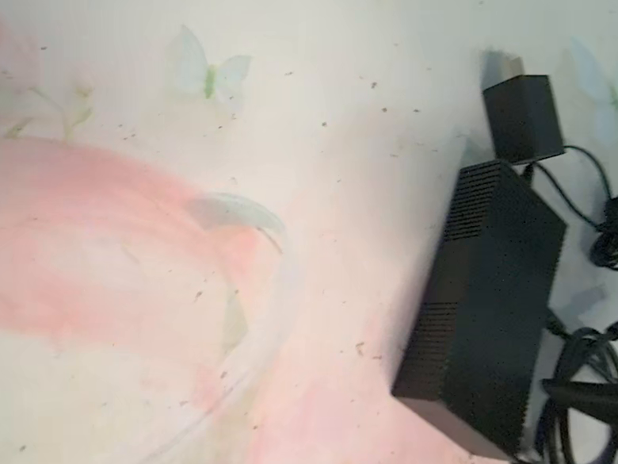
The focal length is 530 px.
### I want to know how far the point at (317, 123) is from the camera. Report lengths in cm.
It's 29.0 cm away.

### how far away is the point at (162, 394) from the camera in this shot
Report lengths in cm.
About 21.7 cm from the camera.

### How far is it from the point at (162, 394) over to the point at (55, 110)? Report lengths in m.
Straight line: 0.120 m.

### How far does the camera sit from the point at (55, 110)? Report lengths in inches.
Approximately 8.0 in.

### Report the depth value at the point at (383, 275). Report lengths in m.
Somewhere near 0.305 m.

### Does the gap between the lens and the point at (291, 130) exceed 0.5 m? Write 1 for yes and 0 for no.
0

